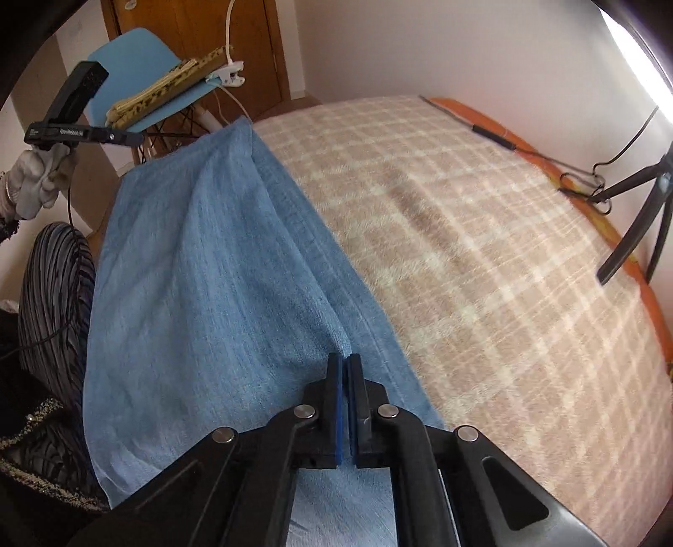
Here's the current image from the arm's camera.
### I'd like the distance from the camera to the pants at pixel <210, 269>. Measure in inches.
approximately 6.6 inches

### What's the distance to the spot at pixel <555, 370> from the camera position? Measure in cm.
approximately 12.9 centimetres

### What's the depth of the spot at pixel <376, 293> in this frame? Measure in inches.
approximately 6.6 inches

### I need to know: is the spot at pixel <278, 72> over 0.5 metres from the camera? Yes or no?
yes

